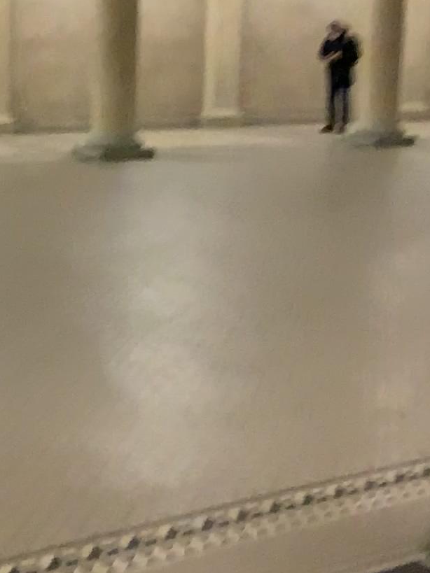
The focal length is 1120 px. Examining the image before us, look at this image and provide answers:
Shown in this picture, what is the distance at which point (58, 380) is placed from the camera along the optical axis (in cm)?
443

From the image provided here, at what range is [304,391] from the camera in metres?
4.43

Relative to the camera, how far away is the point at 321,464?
3751mm

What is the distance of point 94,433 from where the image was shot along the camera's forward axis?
12.9 feet

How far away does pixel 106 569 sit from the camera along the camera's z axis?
297cm

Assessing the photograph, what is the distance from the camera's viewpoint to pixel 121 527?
10.6ft

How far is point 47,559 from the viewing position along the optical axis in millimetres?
3005

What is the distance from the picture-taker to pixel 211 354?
15.8 feet
